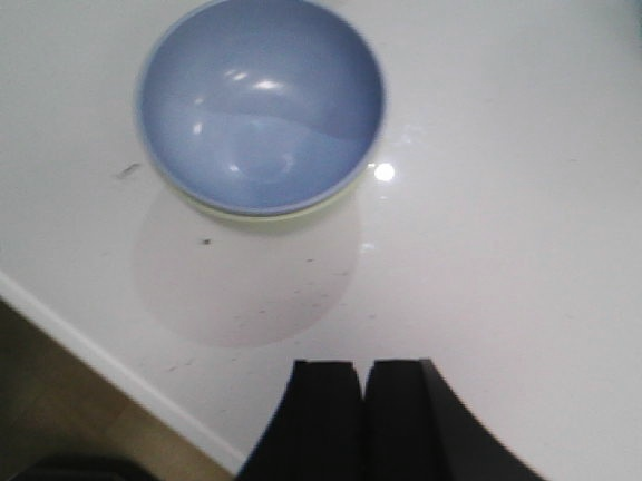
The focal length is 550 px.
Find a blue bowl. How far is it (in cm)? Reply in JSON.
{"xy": [261, 91], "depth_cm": 35.2}
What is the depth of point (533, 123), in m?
0.395
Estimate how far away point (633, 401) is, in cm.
31.7
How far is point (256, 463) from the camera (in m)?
0.083
